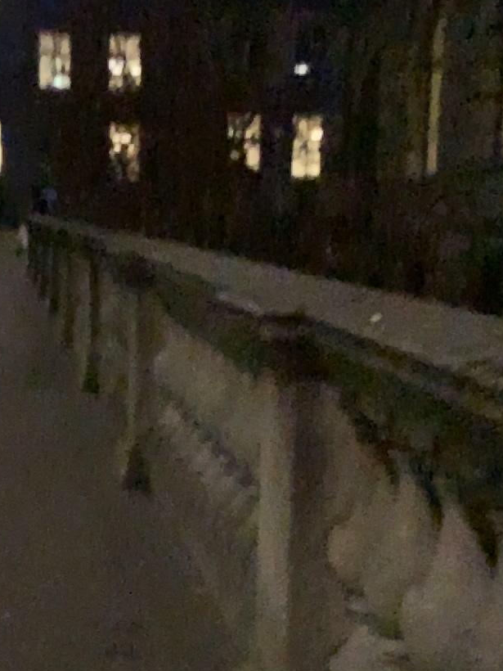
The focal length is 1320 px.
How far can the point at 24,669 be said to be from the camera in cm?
350

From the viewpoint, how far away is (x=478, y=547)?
220 cm

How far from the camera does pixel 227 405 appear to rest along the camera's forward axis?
4691 mm

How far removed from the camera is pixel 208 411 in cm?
481

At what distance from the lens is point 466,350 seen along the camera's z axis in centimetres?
191

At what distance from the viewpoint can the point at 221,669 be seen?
139 inches
